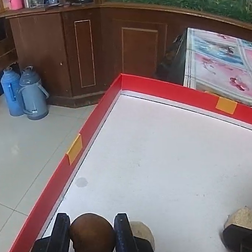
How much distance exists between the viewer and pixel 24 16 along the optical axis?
1263mm

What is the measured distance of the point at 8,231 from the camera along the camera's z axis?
872 millimetres

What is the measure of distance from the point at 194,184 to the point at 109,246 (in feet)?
0.353

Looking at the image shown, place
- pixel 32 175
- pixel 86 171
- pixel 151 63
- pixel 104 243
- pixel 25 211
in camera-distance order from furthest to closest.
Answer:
1. pixel 151 63
2. pixel 32 175
3. pixel 25 211
4. pixel 86 171
5. pixel 104 243

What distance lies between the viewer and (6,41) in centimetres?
172.3

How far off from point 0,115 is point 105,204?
67.28 inches

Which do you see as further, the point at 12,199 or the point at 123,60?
the point at 123,60

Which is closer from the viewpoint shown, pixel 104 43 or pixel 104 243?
pixel 104 243

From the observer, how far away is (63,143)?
1.356 metres

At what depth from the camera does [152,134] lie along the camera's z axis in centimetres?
23.1

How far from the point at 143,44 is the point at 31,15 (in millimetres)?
729

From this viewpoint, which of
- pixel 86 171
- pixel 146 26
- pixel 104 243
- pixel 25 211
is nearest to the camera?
pixel 104 243

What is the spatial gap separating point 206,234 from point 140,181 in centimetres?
6.8

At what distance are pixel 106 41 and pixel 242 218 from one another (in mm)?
1433

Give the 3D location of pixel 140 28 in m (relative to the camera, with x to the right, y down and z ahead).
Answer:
(0.106, -0.595, 1.304)

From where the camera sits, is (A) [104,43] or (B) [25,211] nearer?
(B) [25,211]

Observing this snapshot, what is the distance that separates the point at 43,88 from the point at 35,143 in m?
0.385

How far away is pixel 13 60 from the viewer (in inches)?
73.43

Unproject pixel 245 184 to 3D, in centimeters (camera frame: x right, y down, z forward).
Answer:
(11.5, 5.0, 19.1)

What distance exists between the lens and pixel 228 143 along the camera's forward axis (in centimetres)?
23.5

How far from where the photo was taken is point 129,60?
146.0 cm

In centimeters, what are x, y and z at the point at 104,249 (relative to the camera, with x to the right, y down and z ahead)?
(-0.9, 6.0, 10.1)

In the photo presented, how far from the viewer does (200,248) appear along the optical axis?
140 mm
